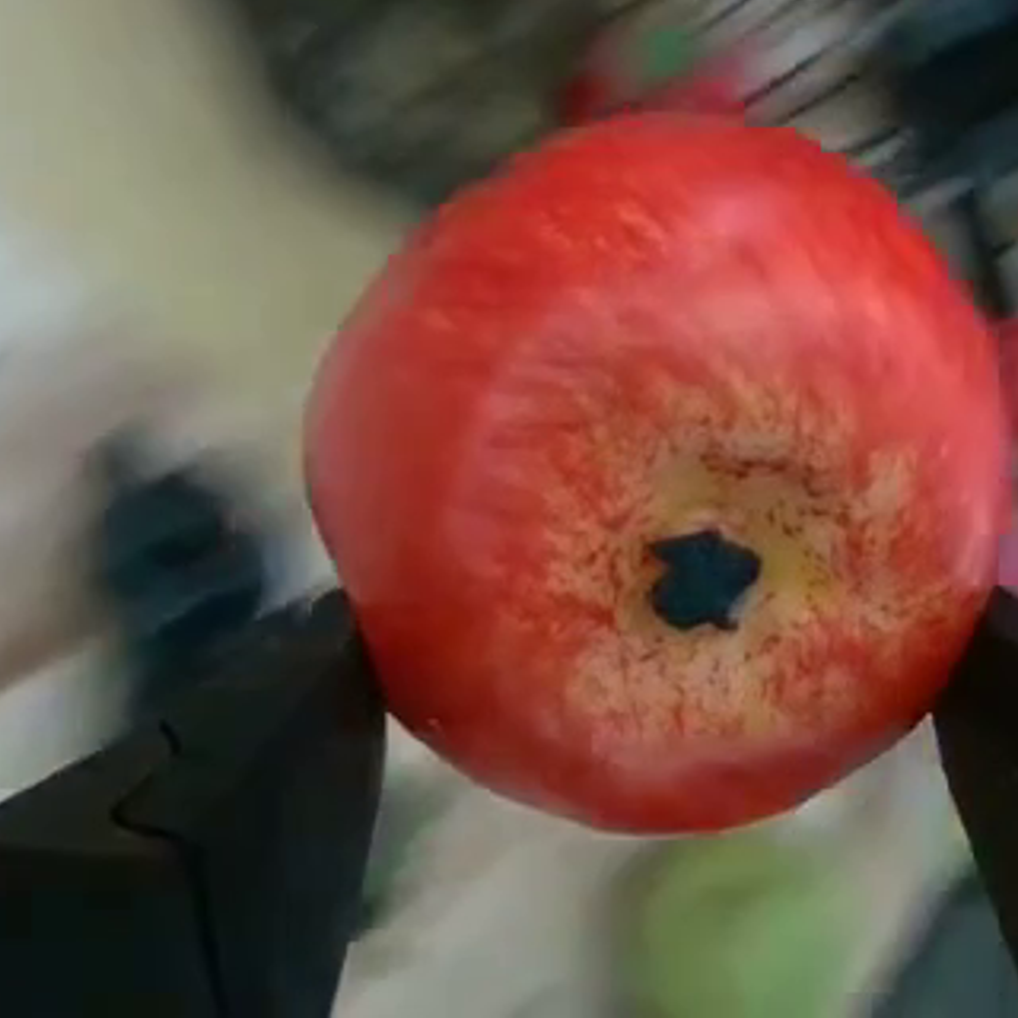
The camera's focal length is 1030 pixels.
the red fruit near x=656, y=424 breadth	2.4 inches.
